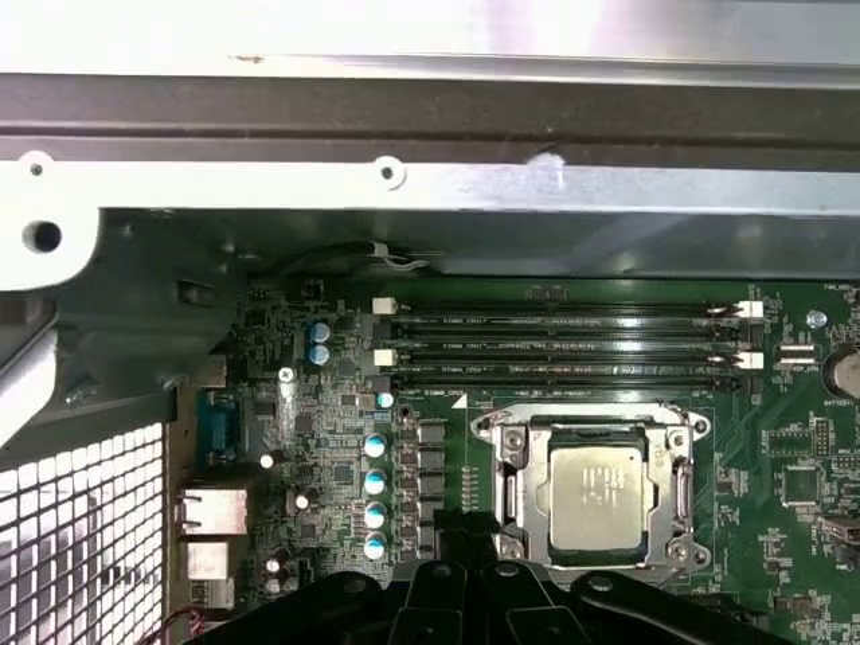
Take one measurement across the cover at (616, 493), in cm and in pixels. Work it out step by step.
Actual size ≈ 8.3 cm
Endpoints: (495, 493), (692, 493)
Size in the image = 692 - 495 = 197 px
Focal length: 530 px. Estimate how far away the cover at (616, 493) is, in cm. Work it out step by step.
Distance = focal length * actual size / size in the image = 530 * 8.3 / 197 = 22.3 cm
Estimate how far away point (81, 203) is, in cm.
7.6
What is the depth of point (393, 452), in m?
0.22
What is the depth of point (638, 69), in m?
0.25
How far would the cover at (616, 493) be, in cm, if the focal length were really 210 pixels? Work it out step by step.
Distance = focal length * actual size / size in the image = 210 * 8.3 / 197 = 8.8 cm
